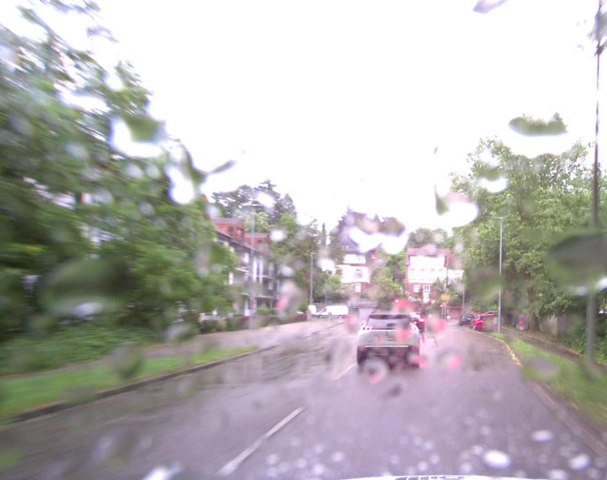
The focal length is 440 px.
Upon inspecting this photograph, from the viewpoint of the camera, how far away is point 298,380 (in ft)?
31.5

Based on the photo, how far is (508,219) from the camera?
33.2 meters

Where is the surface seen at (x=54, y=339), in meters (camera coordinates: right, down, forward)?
(-8.24, 3.55, 17.69)

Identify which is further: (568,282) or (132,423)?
(568,282)

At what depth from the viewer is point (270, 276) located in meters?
63.8

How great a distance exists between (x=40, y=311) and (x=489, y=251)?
28.1 metres

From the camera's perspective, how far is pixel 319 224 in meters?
66.7

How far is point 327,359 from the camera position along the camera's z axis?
13.6 m

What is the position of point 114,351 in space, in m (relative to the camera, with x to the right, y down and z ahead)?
(-6.14, 3.84, 16.75)

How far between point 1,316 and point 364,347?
1167cm

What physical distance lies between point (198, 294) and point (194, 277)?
1.12 meters

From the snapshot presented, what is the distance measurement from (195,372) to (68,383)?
3.59 metres

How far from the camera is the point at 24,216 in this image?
1764 centimetres

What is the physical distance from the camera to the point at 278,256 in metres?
61.4

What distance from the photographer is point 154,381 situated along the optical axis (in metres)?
10.2

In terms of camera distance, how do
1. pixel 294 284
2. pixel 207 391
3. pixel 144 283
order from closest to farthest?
pixel 207 391
pixel 144 283
pixel 294 284

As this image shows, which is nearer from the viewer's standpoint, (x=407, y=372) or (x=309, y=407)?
(x=309, y=407)

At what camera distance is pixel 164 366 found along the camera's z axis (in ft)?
36.0

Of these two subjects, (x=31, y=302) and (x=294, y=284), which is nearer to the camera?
(x=31, y=302)

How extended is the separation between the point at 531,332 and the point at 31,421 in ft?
122

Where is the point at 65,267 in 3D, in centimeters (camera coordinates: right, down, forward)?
(-1030, 149, 2357)

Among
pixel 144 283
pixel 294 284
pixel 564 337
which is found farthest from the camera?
pixel 294 284

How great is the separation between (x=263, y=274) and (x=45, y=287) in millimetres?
39595
